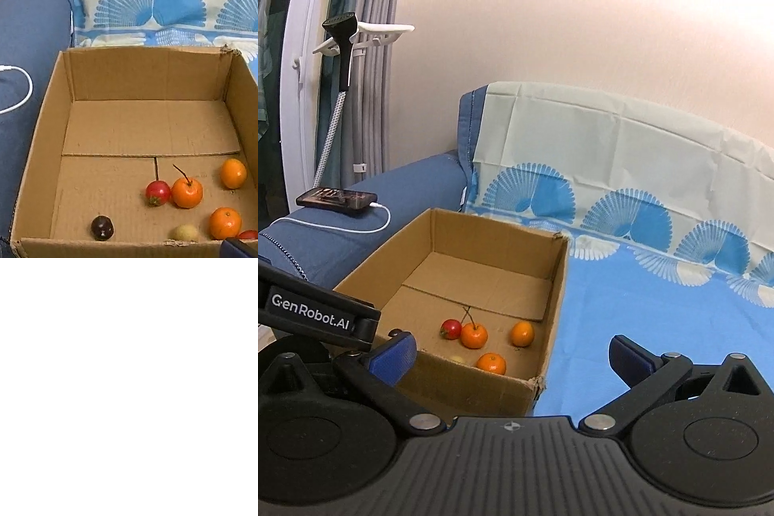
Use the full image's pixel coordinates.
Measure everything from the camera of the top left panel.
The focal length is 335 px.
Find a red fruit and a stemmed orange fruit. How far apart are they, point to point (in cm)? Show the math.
Red fruit: at (158, 193), depth: about 40.6 cm
Stemmed orange fruit: at (186, 193), depth: about 39.9 cm
Difference in the image plane: about 3.4 cm
Depth difference = 40.6 - 39.9 = 0.7 cm
Distance = sqrt(difference in the image plane^2 + depth difference^2) = sqrt(3.4^2 + 0.7^2) = 3.5 cm
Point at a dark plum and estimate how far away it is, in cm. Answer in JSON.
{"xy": [102, 227], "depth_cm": 37.6}
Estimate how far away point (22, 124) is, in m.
0.428
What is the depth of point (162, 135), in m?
0.510
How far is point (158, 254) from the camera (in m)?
0.276
